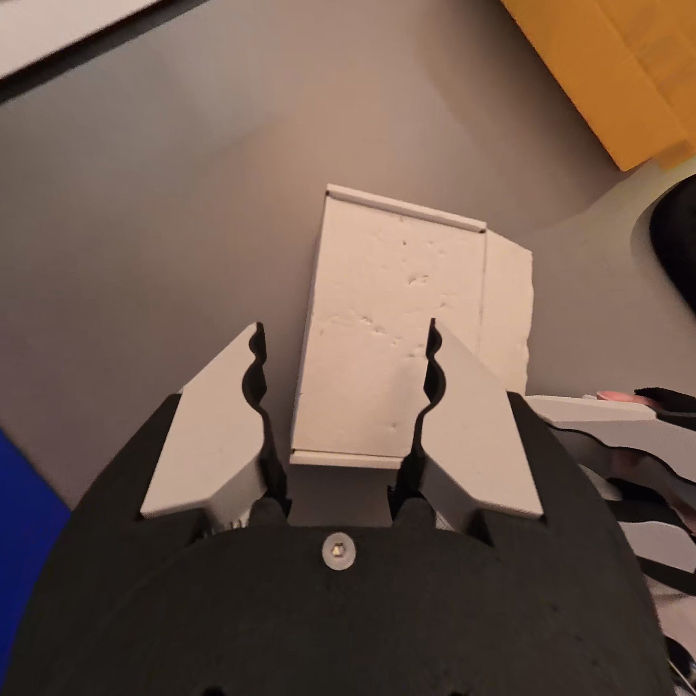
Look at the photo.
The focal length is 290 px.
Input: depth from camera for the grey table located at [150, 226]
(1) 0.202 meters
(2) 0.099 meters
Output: (1) 0.202 meters
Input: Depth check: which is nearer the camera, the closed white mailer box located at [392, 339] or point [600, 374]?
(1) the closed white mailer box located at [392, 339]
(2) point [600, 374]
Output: (1) the closed white mailer box located at [392, 339]
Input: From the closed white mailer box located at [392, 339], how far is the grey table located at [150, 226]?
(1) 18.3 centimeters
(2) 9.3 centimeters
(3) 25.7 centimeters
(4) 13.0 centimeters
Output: (1) 18.3 centimeters
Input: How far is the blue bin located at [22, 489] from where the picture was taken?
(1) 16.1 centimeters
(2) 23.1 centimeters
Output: (1) 16.1 centimeters
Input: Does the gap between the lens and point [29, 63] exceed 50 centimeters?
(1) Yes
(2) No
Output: (2) No
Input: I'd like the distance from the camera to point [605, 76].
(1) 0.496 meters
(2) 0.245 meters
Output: (2) 0.245 meters
